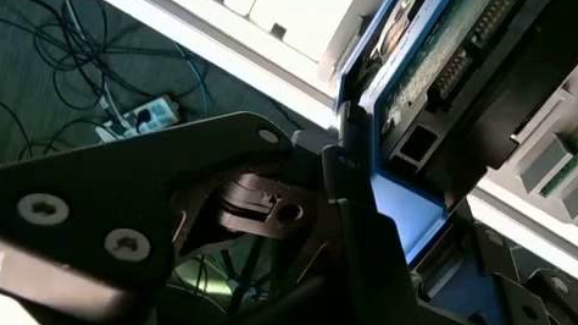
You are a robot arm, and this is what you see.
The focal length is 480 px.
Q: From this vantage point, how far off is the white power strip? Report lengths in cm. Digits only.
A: 123.6
